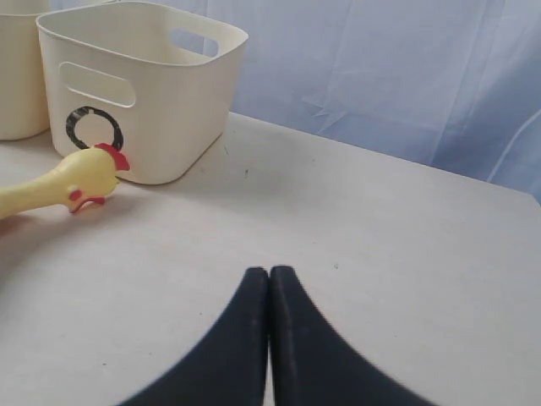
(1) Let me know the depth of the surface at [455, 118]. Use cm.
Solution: Approx. 73.0 cm.
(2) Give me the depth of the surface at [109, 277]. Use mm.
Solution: Approx. 339 mm.
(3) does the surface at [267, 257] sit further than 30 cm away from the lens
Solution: Yes.
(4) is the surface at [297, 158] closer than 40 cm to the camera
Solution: No.
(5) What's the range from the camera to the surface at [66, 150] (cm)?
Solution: Approx. 46.0 cm.
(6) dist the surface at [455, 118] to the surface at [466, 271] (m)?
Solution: Approx. 0.372 m.
